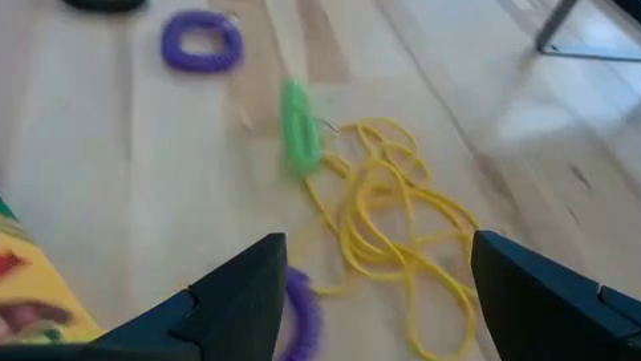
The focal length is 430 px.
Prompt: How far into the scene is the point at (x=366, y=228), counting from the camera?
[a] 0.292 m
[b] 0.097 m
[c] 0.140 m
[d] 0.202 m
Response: [d]

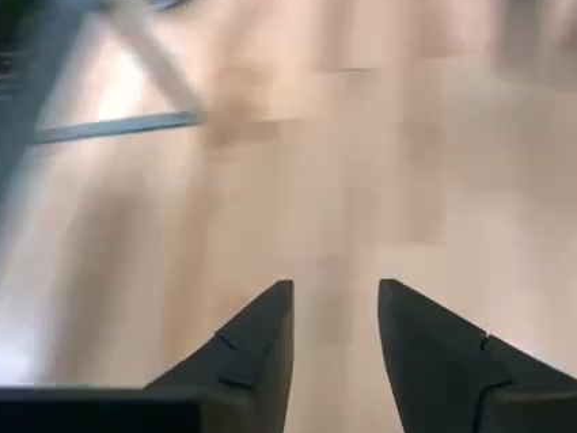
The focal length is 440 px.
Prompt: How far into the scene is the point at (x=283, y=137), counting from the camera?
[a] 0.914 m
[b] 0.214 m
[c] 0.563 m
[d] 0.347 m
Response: [d]

